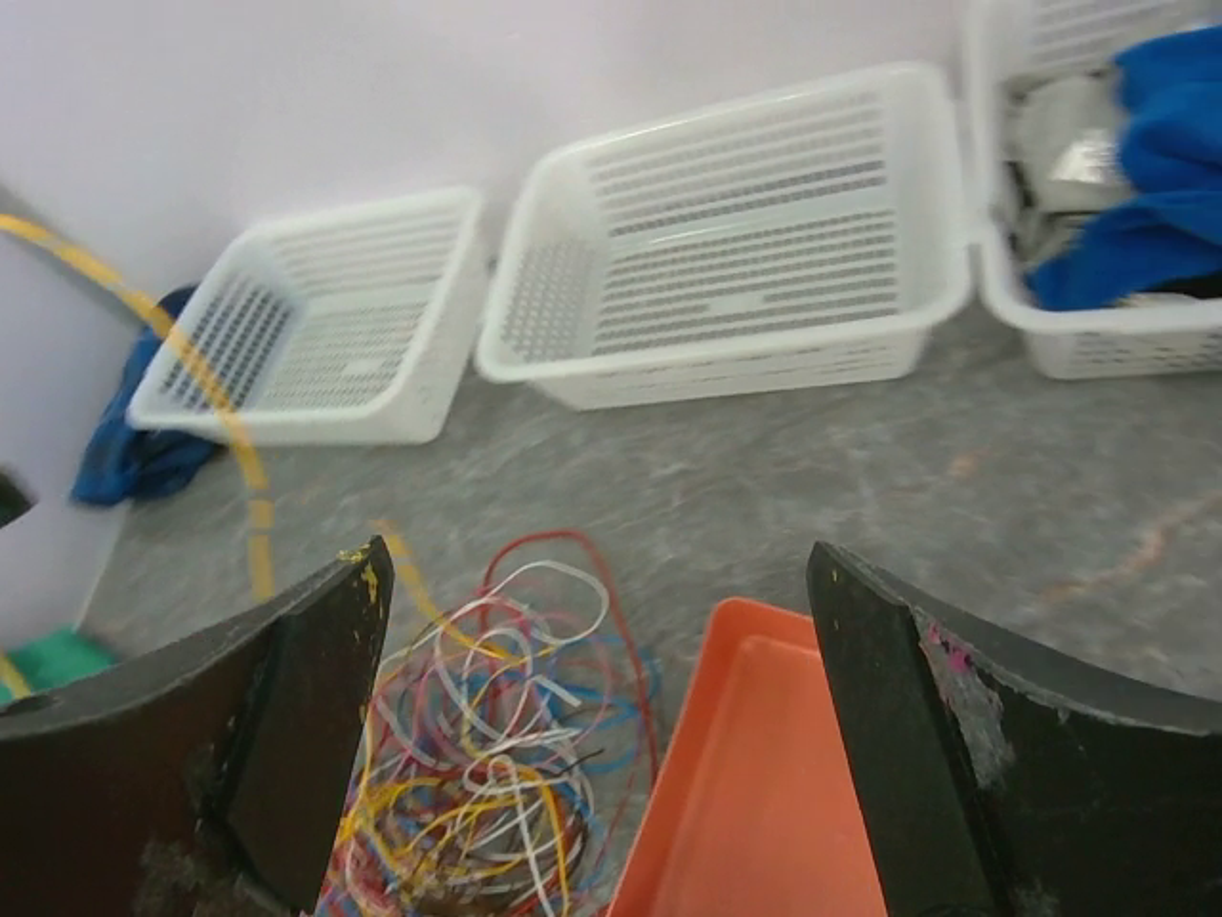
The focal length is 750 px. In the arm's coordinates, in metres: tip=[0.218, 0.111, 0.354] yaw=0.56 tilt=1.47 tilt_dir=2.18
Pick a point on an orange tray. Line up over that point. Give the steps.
Orange tray: pixel (753, 830)
Spot straight below the gripper: (845, 819)
Error right in the picture ≈ -0.051 m
Error up in the picture ≈ -0.002 m
Picture right, in the arm's axes = (cos(yaw), sin(yaw)) = (cos(0.56), sin(0.56)) = (0.847, 0.531)
Picture up, in the arm's axes = (-sin(yaw), cos(yaw)) = (-0.531, 0.847)
Move = error right · picture right + error up · picture up = -0.051 · (0.847, 0.531) + (-0.002) · (-0.531, 0.847) = (-0.042, -0.029) m
New position = tip + move = (0.218, 0.111) + (-0.042, -0.029) = (0.176, 0.082) m
Length of the move = √((-0.042)² + (-0.029)²) = 0.051 m
Lined up before moving (within 0.02 m)? 0.051 ≥ 0.02, so no
